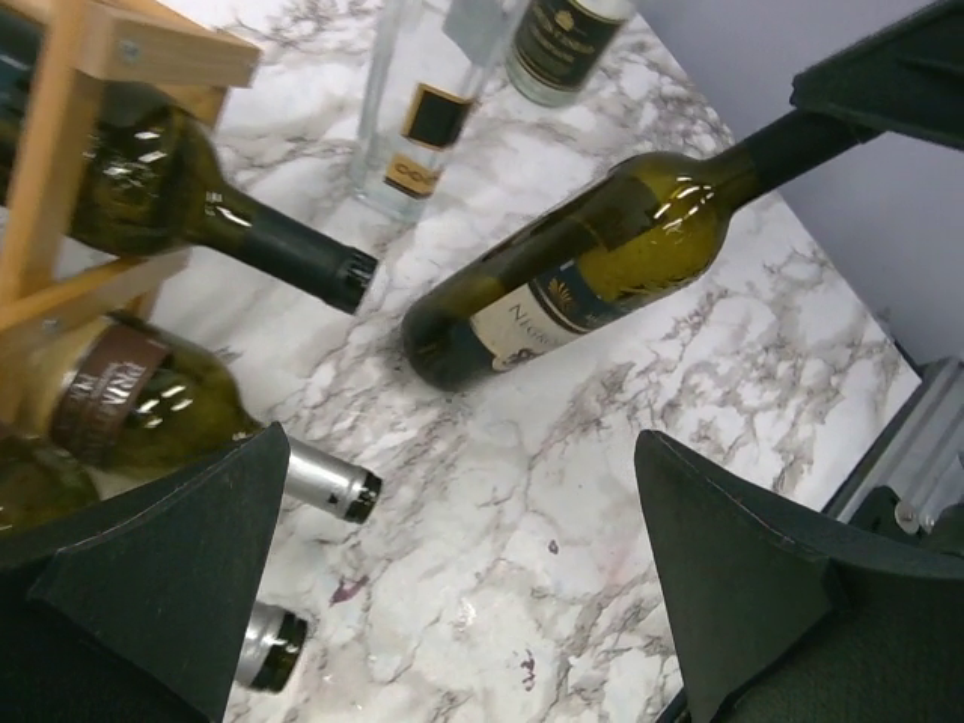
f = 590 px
Sideways bump of the wine bottle at (131, 398) with the gripper: leading edge is right or left, camera view?
left
Relative to the wine rack at (98, 41), is the camera's pointing error a rightward one?
yes
If a printed copy of the photo were rotated by 180 degrees twice, where would the wine rack at (98, 41) be, left or right?
left
